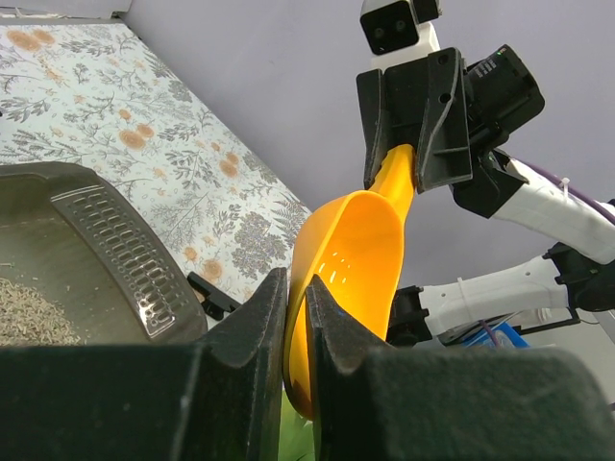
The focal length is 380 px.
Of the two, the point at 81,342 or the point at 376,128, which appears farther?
the point at 81,342

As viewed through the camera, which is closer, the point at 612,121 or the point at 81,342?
the point at 81,342

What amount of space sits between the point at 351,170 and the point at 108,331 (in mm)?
582

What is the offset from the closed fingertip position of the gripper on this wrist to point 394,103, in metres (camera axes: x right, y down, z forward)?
(0.081, -0.128, 0.165)

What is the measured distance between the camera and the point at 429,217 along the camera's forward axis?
0.828 meters

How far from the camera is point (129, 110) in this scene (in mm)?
617

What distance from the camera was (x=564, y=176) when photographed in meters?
0.709

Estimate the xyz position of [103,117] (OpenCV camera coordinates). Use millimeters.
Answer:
(-299, -177, 569)

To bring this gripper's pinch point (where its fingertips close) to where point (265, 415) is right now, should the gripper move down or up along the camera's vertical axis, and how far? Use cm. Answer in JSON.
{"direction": "down", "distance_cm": 2.2}

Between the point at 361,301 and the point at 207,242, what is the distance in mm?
414

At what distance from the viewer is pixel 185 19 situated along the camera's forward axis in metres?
0.763

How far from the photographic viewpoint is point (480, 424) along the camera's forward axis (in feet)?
0.096

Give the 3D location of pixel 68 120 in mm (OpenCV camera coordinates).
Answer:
(-323, -158, 520)

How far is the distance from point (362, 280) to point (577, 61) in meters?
0.676

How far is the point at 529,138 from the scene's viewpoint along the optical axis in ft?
2.280

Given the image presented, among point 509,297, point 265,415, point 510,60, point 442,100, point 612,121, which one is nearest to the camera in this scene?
point 265,415

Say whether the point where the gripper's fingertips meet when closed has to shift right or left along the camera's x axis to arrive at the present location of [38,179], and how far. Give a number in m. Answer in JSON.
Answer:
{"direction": "left", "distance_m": 0.242}

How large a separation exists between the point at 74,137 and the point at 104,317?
26.8 cm

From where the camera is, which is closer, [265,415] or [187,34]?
[265,415]

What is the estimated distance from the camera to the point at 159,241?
0.409 meters

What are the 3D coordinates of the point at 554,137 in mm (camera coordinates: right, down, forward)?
(468, -177, 684)

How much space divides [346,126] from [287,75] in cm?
15.7

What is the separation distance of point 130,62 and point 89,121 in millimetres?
214

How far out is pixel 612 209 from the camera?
1.512ft

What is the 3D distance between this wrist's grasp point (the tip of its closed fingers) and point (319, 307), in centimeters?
4.6

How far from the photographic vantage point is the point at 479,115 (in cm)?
35.9

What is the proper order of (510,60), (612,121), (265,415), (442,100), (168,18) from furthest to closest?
(168,18), (612,121), (510,60), (442,100), (265,415)
